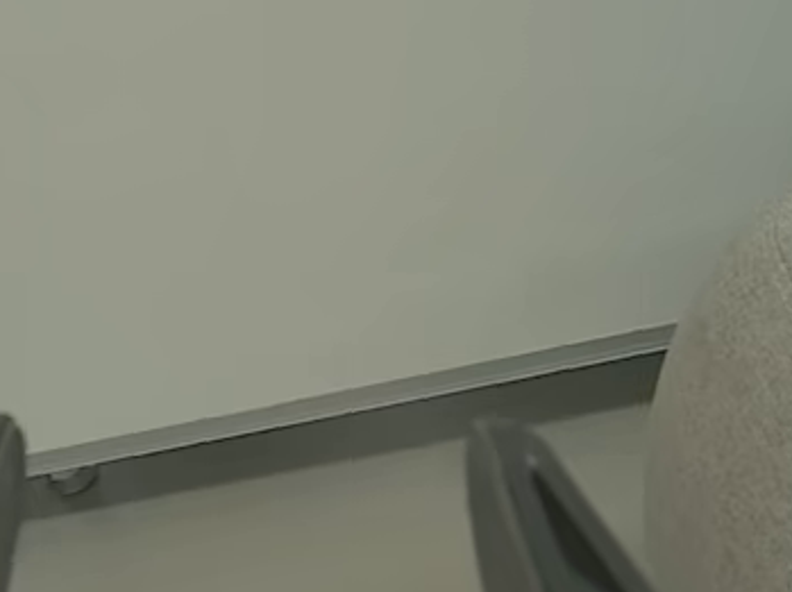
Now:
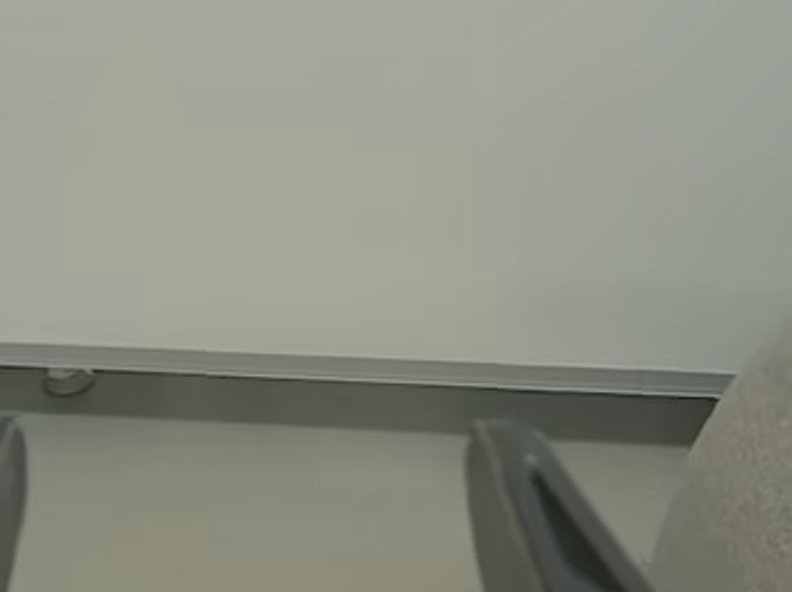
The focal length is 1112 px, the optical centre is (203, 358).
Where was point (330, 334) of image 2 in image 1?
[306, 375]
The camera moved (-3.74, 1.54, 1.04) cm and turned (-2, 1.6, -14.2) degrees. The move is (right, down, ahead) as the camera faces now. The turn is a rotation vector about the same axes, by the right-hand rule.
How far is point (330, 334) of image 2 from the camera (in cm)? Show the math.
Same point in image 1: (306, 375)
Lens distortion: small
Without the rotation = (306, 375) rotated by (2, -1.6, 14.2) degrees = (273, 357)
Parallax in x = 273 - 330 = -57 px
Pixels from centre = 273 - 203 = 70 px
Depth = (focal length * move right - pixels from centre * move ahead) / parallax = (1112 * (-3.74) - 70 * 1.04) / (-57) = (-4158.88 - 72.8) / (-57) = -4231.68 / (-57) = 74.2 cm
